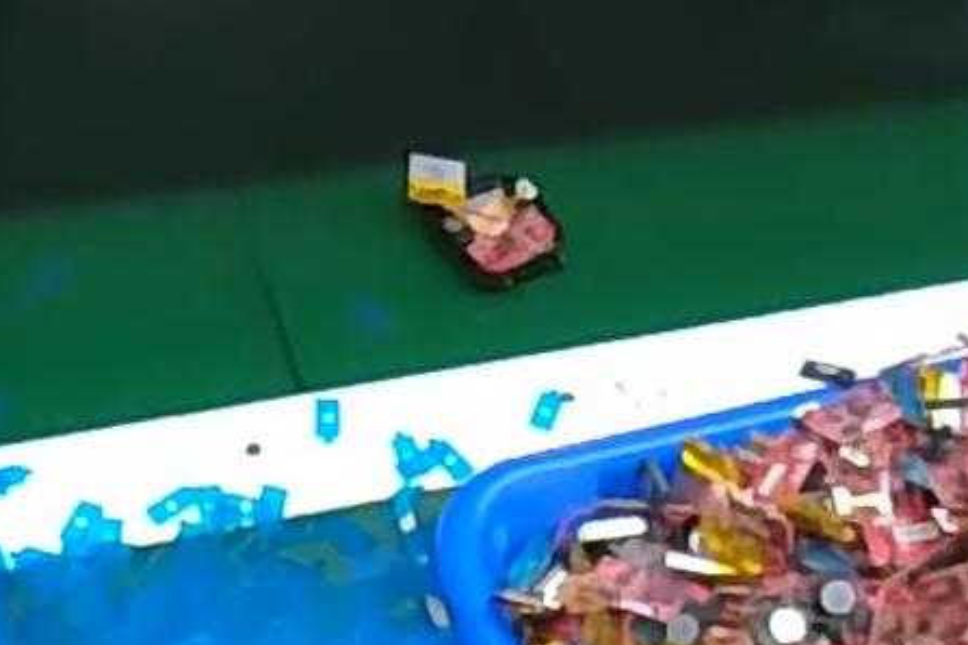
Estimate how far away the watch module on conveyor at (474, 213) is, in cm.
49.8
